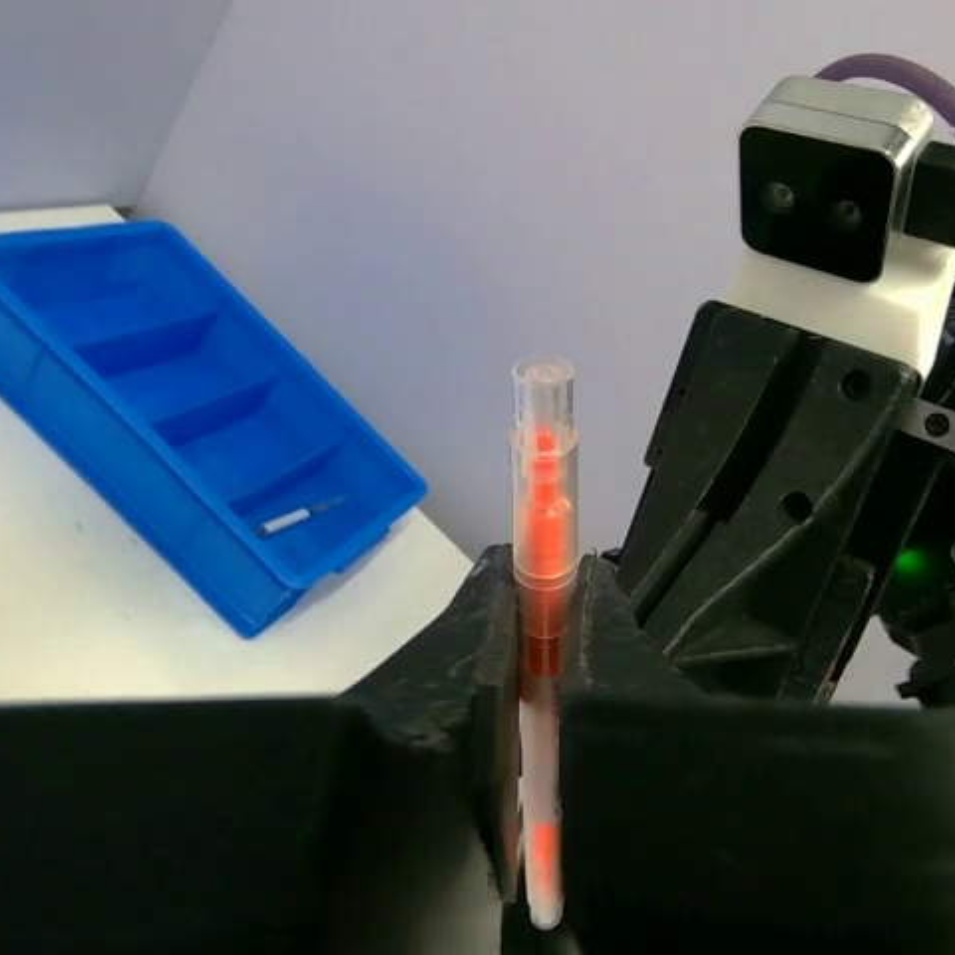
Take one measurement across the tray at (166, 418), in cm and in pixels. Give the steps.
True size ≈ 35.2 cm
Opposite edges: (5, 232), (345, 568)
Apparent size = √((345 − 5)² + (568 − 232)²) = 478 px
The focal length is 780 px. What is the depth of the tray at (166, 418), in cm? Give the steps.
Depth = focal length × true size / apparent size = 780 × 35.2 / 478 = 57.4 cm
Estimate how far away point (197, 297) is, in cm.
71.0
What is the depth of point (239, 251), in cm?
82.4
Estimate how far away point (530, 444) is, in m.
0.107
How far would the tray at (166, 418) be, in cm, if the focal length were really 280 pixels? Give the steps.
Depth = focal length × true size / apparent size = 280 × 35.2 / 478 = 20.6 cm
